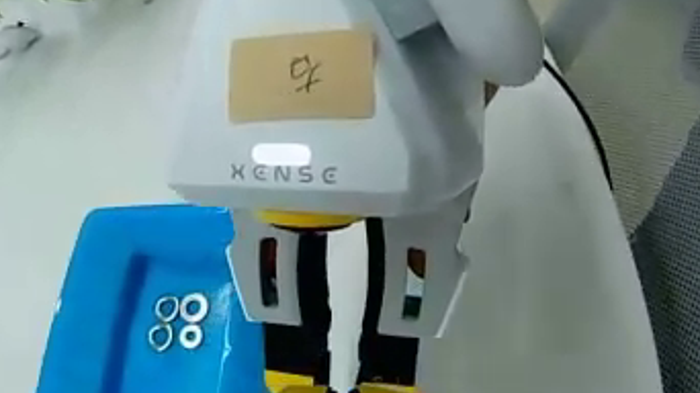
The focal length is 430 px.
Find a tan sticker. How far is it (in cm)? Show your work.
Position in the image: (293, 76)
Edge pixels: (230, 78), (374, 73)
Size in the image = √((374 - 230)² + (78 - 73)²) = 144 px
Physical size ≈ 2.5 cm
Distance from the camera = focal length · physical size / size in the image = 430 · 2.5 / 144 = 7.5 cm
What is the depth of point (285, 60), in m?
0.07
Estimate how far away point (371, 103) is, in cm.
6.9
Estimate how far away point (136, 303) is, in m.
0.26
